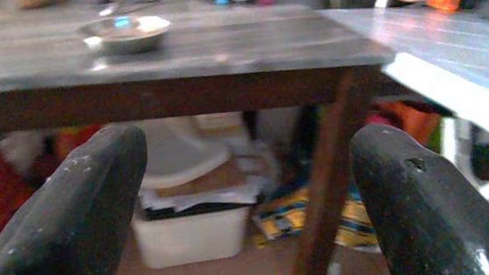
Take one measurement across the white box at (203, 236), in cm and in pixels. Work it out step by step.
Physical size: about 29.6 cm
Opposite edges: (136, 238), (243, 236)
Size in the image = sqrt((243 - 136)^2 + (238 - 236)^2) = 107 px
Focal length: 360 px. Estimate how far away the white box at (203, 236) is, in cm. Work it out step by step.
Distance from the camera = focal length * physical size / size in the image = 360 * 29.6 / 107 = 99.6 cm
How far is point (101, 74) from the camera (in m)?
0.45
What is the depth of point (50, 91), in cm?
45.4
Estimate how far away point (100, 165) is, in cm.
7.3
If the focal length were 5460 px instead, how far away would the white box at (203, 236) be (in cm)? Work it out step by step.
Distance from the camera = focal length * physical size / size in the image = 5460 * 29.6 / 107 = 1510.4 cm
